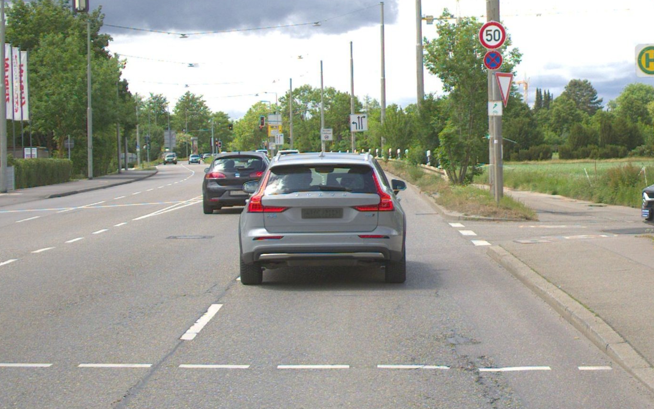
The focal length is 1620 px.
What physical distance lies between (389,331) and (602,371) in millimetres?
2859

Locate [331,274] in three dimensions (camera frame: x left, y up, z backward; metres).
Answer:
(-0.05, -0.73, -17.23)

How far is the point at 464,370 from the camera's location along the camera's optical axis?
11513 millimetres

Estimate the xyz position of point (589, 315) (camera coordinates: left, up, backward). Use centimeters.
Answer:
(-230, -96, -1418)

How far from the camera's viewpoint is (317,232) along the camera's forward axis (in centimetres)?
1682

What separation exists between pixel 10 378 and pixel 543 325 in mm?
5217

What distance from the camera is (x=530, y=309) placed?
15698 mm

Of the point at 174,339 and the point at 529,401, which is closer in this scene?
the point at 529,401

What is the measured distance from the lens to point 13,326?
14.4 m

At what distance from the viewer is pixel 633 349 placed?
11988 millimetres

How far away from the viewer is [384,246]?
1679 cm

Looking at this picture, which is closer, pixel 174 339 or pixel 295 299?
pixel 174 339

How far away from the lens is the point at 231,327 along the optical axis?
47.0 feet

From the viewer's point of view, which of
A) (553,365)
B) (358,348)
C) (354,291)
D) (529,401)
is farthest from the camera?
(354,291)

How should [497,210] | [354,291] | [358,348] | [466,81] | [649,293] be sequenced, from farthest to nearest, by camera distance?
[466,81], [497,210], [354,291], [649,293], [358,348]

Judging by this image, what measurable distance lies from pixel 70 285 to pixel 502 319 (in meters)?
5.93

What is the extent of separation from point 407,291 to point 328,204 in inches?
58.6

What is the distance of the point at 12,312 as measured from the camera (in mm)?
15624

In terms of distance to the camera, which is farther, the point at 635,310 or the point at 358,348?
the point at 635,310

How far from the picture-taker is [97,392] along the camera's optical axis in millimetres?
10499

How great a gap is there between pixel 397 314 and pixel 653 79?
561cm

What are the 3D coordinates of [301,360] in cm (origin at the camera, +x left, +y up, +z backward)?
(19, -114, -1203)

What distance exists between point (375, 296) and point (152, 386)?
6949mm
